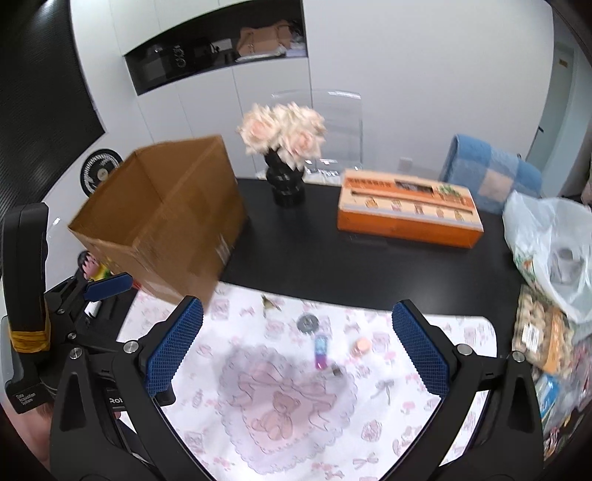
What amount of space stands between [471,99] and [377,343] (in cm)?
127.9

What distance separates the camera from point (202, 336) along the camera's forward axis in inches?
14.68

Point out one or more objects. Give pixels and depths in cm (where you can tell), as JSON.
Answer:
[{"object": "orange tissue box", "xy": [407, 211], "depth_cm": 42.8}, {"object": "gold trinket", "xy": [270, 303], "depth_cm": 40.8}, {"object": "small orange cap", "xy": [362, 346], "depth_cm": 28.9}, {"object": "silver disc", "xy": [308, 323], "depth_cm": 37.8}, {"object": "open brown cardboard box", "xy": [167, 222], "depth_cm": 28.4}, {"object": "plastic bag", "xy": [551, 237]}]

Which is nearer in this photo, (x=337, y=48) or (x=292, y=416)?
(x=292, y=416)

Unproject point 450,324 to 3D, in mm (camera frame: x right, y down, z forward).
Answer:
(289, 171, 334)

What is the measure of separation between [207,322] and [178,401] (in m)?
0.174

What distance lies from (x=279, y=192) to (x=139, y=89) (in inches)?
62.47

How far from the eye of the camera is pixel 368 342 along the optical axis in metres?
0.292

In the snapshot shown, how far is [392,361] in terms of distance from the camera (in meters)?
0.315

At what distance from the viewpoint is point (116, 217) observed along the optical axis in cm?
43.7

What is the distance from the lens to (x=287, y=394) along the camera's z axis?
301 millimetres

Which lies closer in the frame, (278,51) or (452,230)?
(452,230)

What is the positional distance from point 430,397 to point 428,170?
4.326 ft

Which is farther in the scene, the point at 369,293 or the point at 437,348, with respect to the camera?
the point at 369,293

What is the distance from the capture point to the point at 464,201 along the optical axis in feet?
1.409

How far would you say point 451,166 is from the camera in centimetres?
60.3

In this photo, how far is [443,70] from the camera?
0.727 meters

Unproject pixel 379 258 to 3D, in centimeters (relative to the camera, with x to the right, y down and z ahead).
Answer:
(17.1, 5.0, 44.6)
